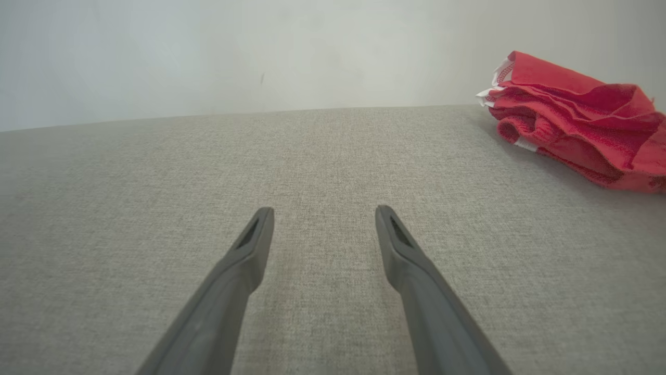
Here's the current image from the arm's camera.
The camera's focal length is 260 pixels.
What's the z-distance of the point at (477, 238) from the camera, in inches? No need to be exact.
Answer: 6 in
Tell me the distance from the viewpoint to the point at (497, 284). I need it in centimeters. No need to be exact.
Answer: 12 cm
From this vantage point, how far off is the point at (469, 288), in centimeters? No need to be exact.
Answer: 12 cm
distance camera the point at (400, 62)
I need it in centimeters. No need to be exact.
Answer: 43 cm
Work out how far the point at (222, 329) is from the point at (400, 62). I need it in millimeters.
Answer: 489 mm
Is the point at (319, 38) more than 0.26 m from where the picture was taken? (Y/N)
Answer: Y
